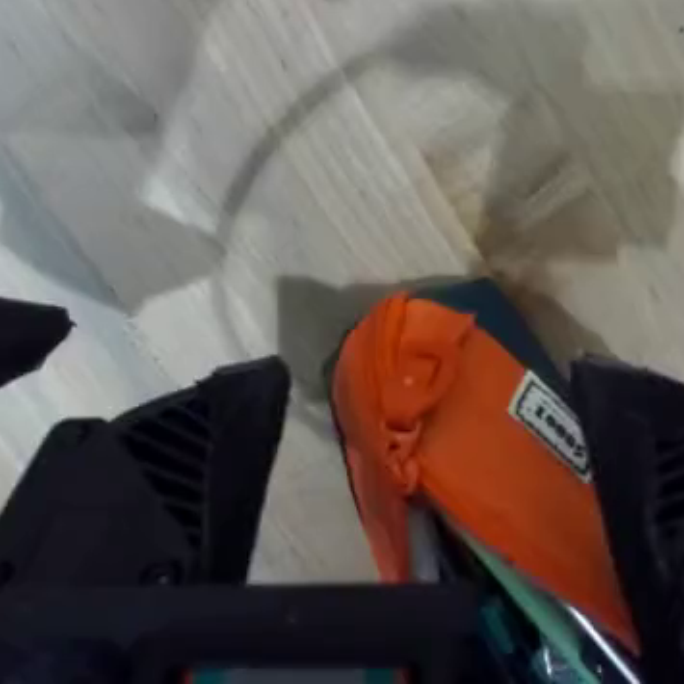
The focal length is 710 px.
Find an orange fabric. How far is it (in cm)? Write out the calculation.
Position in the image: (440, 446)
Edge pixels: (363, 515), (557, 458)
Size in the image = sqrt((557 - 363)^2 + (515 - 458)^2) = 202 px
True size ≈ 6.3 cm
Distance from the camera = focal length * true size / size in the image = 710 * 6.3 / 202 = 22.1 cm
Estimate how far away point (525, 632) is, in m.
0.263
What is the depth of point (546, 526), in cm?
20.8
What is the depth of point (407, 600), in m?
0.101
